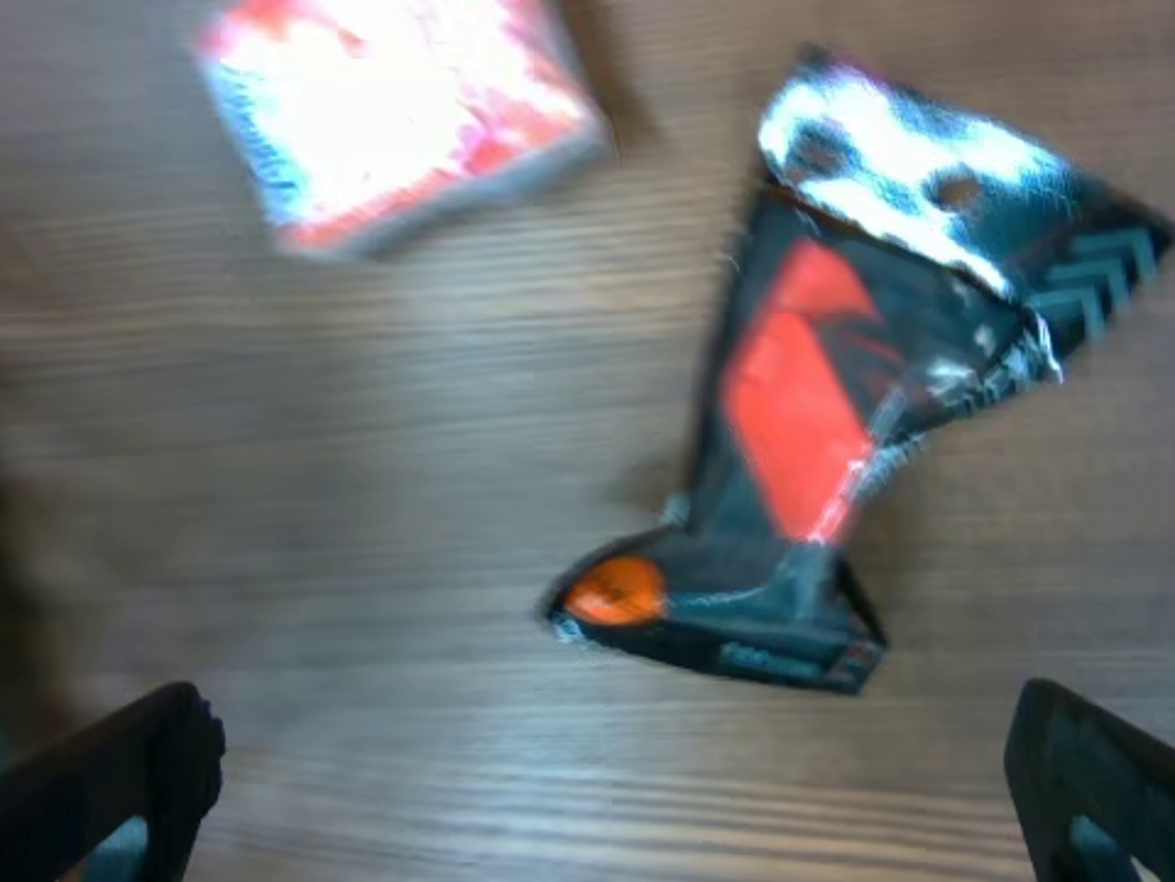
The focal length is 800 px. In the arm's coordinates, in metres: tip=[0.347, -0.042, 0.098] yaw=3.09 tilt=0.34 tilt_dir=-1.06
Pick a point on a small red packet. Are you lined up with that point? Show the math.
Small red packet: at (407, 106)
Spot straight below the gripper: (677, 537)
Gap right in the image ~ -0.057 m
Gap up in the image ~ 0.089 m
Image right, in the arm's axes = (cos(yaw), sin(yaw)) = (cos(3.09), sin(3.09)) = (-0.999, 0.052)
Image up, in the arm's axes = (-sin(yaw), cos(yaw)) = (-0.052, -0.999)
Move = gap right * image right + gap up * image up = -0.057 * (-0.999, 0.052) + 0.089 * (-0.052, -0.999) = (0.052, -0.092) m
Target = tip + move = (0.347, -0.042) + (0.052, -0.092) = (0.399, -0.134) m
Length of the move = sqrt(0.052**2 + (-0.092)**2) = 0.106 m
Lined up (within 0.02 m)? 0.106 >= 0.02, so no
